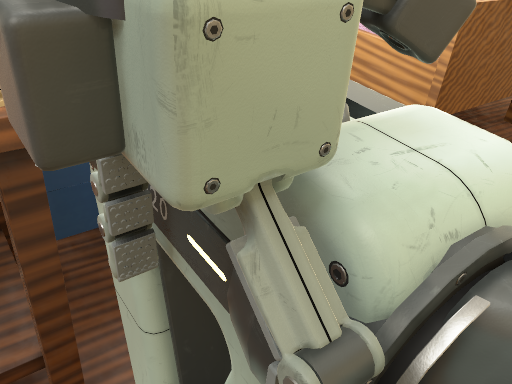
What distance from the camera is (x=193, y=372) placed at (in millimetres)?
383

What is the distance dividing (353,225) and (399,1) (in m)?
0.069

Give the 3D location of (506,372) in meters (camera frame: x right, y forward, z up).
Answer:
(0.073, 0.135, -0.052)

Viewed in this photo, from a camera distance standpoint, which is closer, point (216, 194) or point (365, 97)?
point (216, 194)

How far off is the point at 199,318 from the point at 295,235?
0.901ft

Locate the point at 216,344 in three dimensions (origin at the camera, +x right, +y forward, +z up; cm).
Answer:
(-3.3, 39.0, -12.8)

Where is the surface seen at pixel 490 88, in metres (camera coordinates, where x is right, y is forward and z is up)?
(1.144, 2.272, 0.505)

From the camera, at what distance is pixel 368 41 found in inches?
88.57

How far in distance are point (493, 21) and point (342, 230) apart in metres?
2.223

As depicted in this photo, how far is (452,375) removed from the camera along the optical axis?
0.142 m

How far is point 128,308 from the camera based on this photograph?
0.374 meters

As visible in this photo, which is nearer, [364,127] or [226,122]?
[226,122]

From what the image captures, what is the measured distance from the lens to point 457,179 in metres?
0.159

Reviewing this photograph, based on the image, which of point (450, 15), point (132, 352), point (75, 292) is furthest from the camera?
point (75, 292)

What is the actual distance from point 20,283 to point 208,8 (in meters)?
1.168

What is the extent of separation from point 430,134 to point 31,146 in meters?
0.144

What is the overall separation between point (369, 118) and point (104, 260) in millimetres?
1422

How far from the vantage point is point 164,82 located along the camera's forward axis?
8.9 centimetres

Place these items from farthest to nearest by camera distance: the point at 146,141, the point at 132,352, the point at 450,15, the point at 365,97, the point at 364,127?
the point at 132,352 → the point at 365,97 → the point at 364,127 → the point at 450,15 → the point at 146,141

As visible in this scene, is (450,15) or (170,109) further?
(450,15)

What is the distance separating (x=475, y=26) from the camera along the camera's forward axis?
1926 mm

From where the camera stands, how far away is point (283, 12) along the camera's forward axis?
9.2 centimetres

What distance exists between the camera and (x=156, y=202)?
250 millimetres
